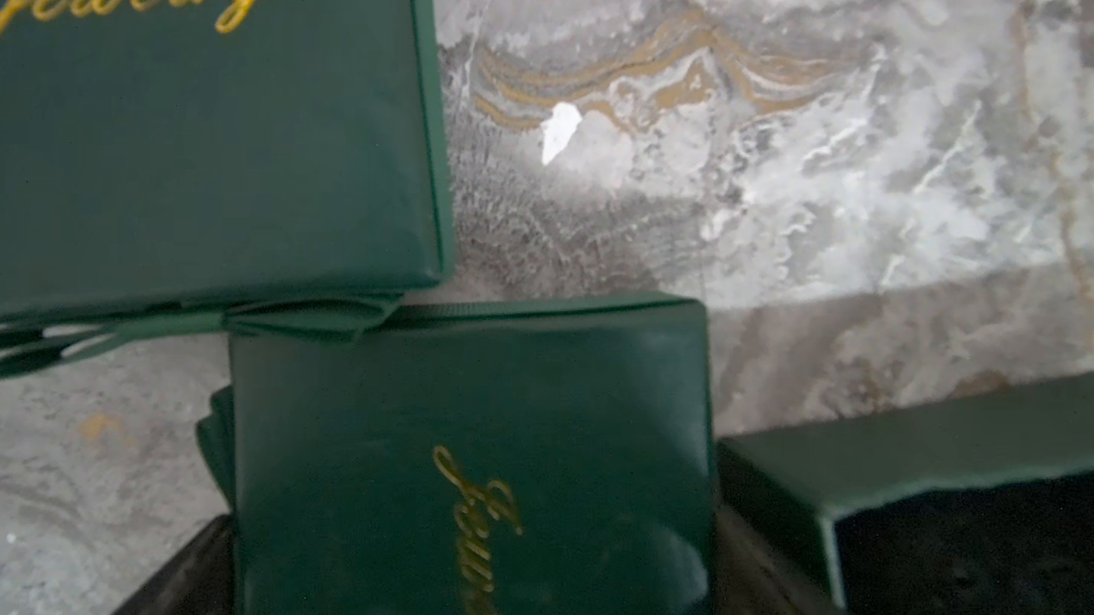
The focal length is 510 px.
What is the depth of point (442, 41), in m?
0.11
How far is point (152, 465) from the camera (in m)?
0.11
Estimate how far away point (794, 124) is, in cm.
10.7
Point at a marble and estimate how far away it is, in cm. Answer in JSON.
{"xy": [843, 10], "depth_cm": 10.7}
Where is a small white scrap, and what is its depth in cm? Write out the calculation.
Location: (560, 124)
Endpoints: (541, 156), (572, 104)
Span in the image = sqrt((572 - 541)^2 + (156 - 104)^2) = 61 px
Actual span ≈ 1.2 cm
Depth = focal length * actual span / span in the image = 510 * 1.2 / 61 = 10.0 cm
